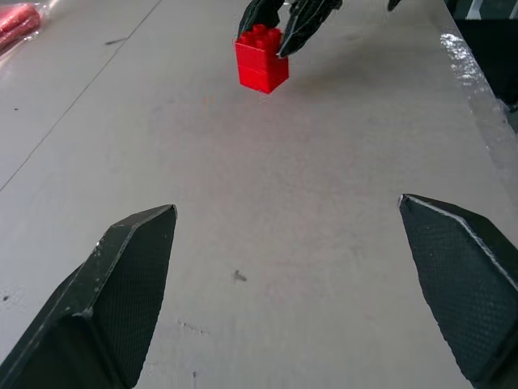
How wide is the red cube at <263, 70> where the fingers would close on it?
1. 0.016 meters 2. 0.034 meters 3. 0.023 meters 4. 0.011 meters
2.
